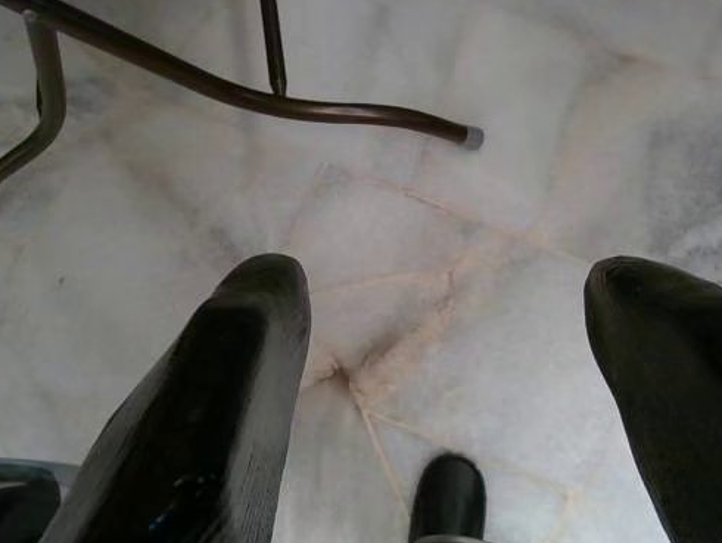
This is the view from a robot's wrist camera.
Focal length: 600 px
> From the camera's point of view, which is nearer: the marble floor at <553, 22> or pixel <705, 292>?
pixel <705, 292>
